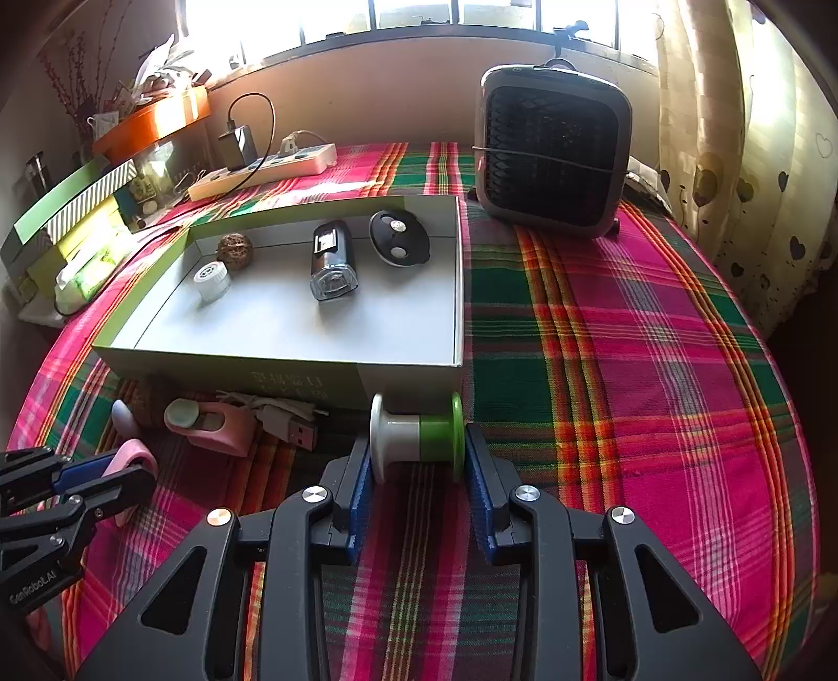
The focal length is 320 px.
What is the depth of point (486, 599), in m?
0.088
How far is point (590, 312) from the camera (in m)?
0.173
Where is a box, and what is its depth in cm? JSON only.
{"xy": [391, 337], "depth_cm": 16.8}
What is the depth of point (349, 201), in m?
0.210
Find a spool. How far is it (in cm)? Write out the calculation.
Pixel: (397, 436)
Edges: (369, 438), (464, 437)
Span in the image = √((464 - 369)² + (438 - 437)²) = 95 px
Physical span ≈ 3.0 cm
Depth = focal length × physical span / span in the image = 320 × 3.0 / 95 = 10.1 cm
